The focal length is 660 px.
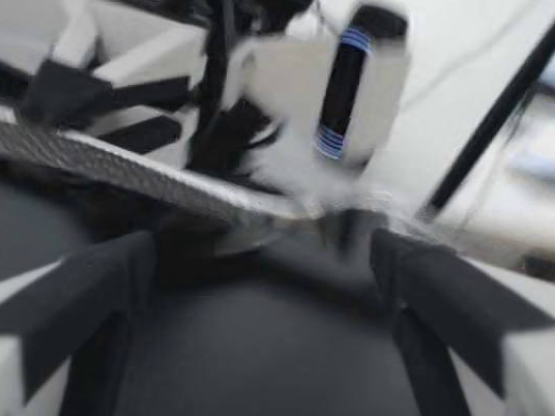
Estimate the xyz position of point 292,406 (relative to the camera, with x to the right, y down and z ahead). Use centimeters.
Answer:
(1.2, 16.1, 53.4)

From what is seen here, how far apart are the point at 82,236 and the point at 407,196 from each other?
20.08 inches

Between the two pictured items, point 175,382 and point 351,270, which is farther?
point 351,270

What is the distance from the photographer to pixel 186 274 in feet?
2.03

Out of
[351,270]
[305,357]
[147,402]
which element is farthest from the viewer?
[351,270]

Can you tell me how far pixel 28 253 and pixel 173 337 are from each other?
14.0 cm

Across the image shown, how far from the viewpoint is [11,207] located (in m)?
0.59

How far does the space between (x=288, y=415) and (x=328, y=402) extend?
48 millimetres

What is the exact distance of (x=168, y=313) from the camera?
0.56m

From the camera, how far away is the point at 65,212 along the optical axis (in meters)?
0.61

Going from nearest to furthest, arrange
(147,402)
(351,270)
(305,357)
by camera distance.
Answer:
(147,402), (305,357), (351,270)

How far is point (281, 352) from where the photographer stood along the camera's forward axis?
0.59 meters

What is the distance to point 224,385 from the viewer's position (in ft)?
1.71

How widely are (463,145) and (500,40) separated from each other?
0.14m

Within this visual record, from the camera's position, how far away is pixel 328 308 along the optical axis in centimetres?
67.8

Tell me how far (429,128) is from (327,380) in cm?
45.2

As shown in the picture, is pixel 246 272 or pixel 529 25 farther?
pixel 529 25

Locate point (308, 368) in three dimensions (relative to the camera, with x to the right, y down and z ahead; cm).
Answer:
(2.7, 14.3, 58.3)

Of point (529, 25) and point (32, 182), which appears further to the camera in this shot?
point (529, 25)

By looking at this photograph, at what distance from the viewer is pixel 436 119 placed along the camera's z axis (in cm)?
90.3

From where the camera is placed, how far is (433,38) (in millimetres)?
875

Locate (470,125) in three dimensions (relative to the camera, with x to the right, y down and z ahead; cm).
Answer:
(26.1, -11.1, 89.2)

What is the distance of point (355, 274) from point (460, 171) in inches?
7.79
